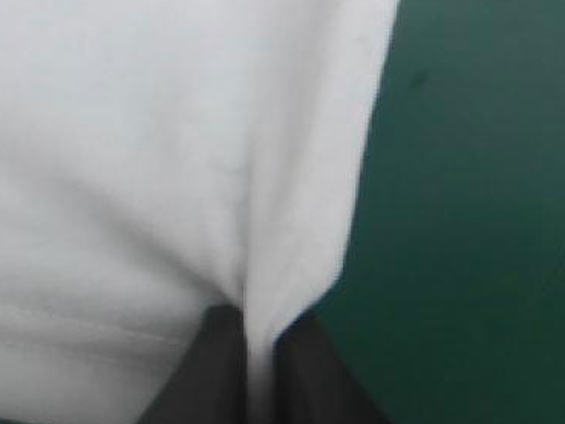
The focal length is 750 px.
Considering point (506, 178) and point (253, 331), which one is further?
point (506, 178)

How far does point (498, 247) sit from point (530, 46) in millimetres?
53

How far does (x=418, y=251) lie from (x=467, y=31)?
59 mm

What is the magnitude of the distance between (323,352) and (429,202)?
0.343 feet

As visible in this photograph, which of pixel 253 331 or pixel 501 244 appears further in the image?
pixel 501 244

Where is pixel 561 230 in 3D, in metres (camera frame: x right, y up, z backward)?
(0.072, -0.005, -0.203)

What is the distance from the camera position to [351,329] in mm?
213

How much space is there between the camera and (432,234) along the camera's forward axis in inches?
8.00

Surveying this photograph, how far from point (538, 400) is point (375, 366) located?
46 millimetres

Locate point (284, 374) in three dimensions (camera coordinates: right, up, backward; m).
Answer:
(0.000, -0.022, -0.104)

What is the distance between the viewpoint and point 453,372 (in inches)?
8.56

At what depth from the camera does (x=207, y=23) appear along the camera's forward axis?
0.564 feet

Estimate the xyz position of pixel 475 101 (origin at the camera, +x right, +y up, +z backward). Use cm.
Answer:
(4.8, 2.8, -19.1)

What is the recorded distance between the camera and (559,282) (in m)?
0.208

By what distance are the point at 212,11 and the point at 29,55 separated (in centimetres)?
4.3

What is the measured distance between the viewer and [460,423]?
0.733ft

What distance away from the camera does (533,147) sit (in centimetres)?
19.5

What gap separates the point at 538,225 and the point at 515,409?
2.17 inches

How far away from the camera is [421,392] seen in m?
0.220

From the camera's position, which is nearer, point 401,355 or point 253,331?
point 253,331

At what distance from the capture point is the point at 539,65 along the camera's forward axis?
0.617ft
